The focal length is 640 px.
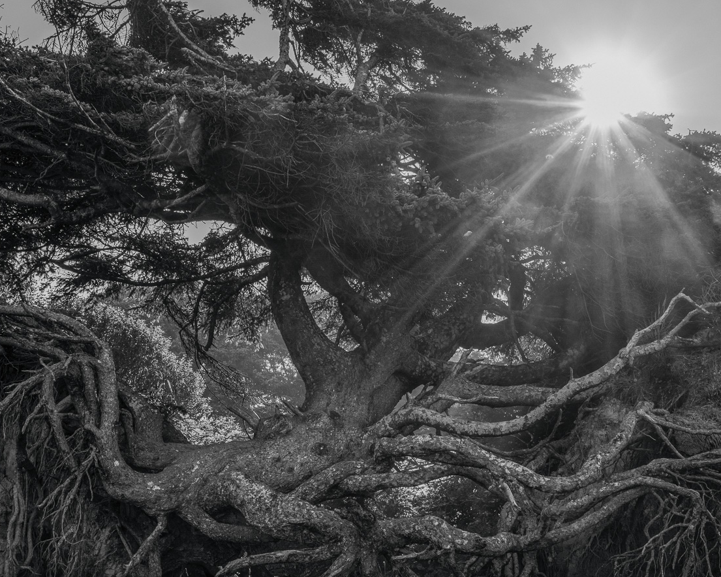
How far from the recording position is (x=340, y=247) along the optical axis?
29.4 ft

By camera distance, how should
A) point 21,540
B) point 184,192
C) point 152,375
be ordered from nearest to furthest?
point 21,540
point 184,192
point 152,375

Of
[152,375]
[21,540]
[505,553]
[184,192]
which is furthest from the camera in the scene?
[152,375]

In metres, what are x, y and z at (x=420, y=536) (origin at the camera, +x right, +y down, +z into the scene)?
(0.56, 2.31, 5.97)

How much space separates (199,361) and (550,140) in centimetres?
686

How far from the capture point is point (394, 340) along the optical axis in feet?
30.3

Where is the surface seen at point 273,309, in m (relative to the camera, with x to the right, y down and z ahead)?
(-1.35, 0.33, 9.93)

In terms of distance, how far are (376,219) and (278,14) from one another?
4.28 meters

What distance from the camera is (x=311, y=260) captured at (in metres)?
9.61

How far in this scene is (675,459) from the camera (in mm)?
7033

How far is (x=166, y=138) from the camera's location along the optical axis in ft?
23.2

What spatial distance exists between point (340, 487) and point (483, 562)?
6.63ft

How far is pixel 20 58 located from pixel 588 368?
8903 millimetres

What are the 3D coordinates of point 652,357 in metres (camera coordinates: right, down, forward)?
(4.04, 0.95, 8.86)

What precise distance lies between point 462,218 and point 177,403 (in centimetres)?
869

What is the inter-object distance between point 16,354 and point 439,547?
236 inches

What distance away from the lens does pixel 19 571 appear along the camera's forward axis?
7314 millimetres

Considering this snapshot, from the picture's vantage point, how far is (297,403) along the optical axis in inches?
1021

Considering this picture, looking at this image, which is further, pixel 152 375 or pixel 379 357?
pixel 152 375

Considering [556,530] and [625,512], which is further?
[625,512]

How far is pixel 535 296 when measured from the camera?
1013 cm

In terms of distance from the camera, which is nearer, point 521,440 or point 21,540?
point 21,540

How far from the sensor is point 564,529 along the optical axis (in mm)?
6201
